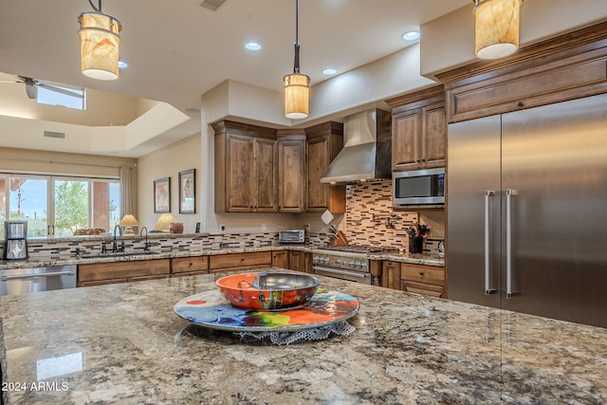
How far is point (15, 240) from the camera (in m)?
3.28
